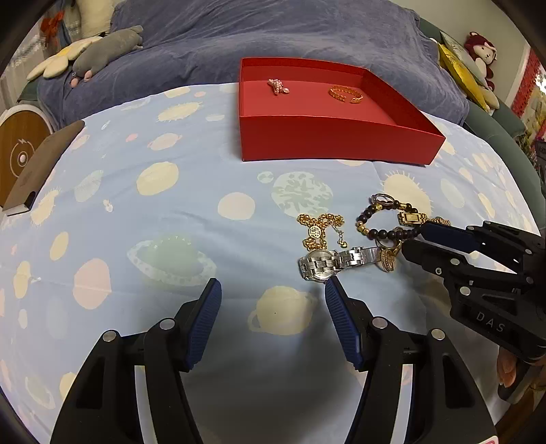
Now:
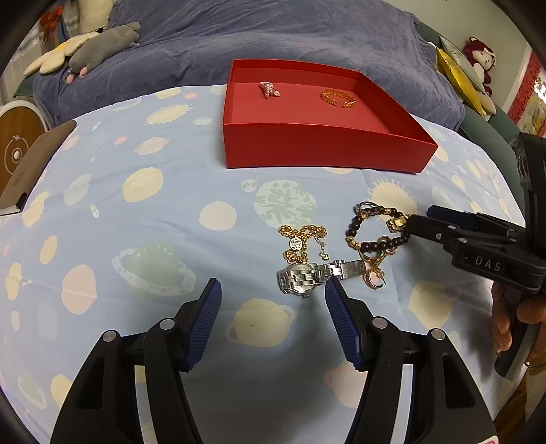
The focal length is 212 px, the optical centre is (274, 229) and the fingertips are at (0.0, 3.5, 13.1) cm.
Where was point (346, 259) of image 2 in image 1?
[365, 246]
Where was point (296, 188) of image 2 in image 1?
[312, 179]
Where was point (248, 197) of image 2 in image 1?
[265, 188]
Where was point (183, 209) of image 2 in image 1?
[199, 201]
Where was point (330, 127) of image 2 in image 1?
[340, 119]
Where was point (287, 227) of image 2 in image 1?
[305, 216]
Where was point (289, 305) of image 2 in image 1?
[311, 291]
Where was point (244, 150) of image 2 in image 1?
[260, 142]
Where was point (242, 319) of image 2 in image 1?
[265, 307]
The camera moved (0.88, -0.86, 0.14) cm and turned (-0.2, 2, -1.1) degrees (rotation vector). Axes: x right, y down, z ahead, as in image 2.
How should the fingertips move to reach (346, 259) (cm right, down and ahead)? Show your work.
Match in image 1: (365, 246)
Lens distortion: small
Without the rotation = (365, 246) rotated by (0.2, -2, 1.1) degrees = (356, 247)
Parallax in y = 247 - 259 = -12 px
Pixels from centre = 247 - 229 = 18 px
Depth = (focal length × move down - pixels from centre × move ahead) / parallax = (212 × (-0.86) - 18 × 0.14) / (-12) = (-182.32 - 2.52) / (-12) = -184.84 / (-12) = 15.4 cm
Right of the camera ≈ 5.5 cm
Down from the camera ≈ 2.2 cm
From the fingertips = (right, down, depth) - fingertips = (5.5, 2.2, 15.4) - (0.0, 3.5, 13.1) = (5.5, -1.3, 2.3) cm
Would the fingertips close on that exact spot? no
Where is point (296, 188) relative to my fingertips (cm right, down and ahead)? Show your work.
Match in image 1: (312, 179)
Lens distortion: small
Without the rotation = (312, 179) rotated by (0.2, -2, 1.1) degrees = (305, 179)
Parallax in x = 305 - 296 = 9 px, too small to triangulate
Depth ≈ 18.5 cm
Right of the camera = (x - centre x) × depth / focal length = (296 - 274) × 18.5 / 212 = 1.9 cm
Down from the camera = (y - centre y) × depth / focal length = (188 - 229) × 18.5 / 212 = -3.6 cm
From the fingertips = (right, down, depth) - fingertips = (1.9, -3.6, 18.5) - (0.0, 3.5, 13.1) = (1.9, -7.1, 5.4) cm
Would the fingertips close on that exact spot? no
